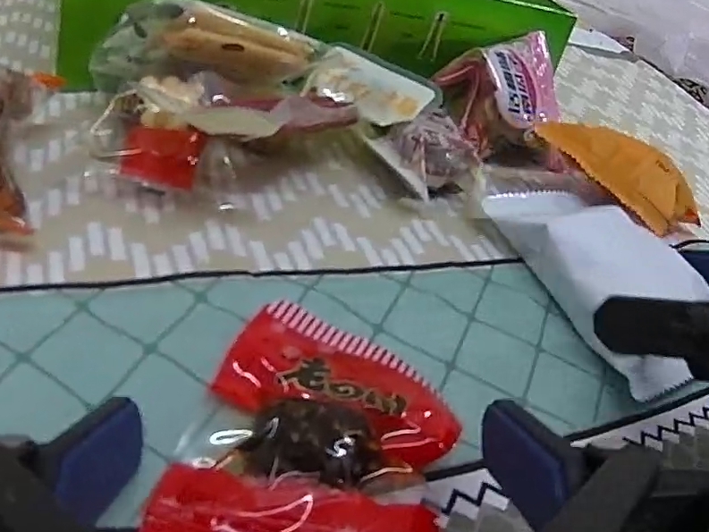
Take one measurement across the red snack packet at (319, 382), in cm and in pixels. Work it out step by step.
Physical span ≈ 6.6 cm
Edge pixels: (234, 341), (452, 447)
Span in the image = √((452 − 234)² + (447 − 341)²) = 242 px
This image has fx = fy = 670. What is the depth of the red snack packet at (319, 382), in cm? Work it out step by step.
Depth = focal length × physical span ÷ span in the image = 670 × 6.6 ÷ 242 = 18.3 cm
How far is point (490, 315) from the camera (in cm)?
23.0
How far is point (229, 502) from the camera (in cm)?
14.4
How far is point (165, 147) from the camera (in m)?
0.23
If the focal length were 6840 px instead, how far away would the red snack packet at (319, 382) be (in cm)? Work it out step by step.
Depth = focal length × physical span ÷ span in the image = 6840 × 6.6 ÷ 242 = 186.5 cm
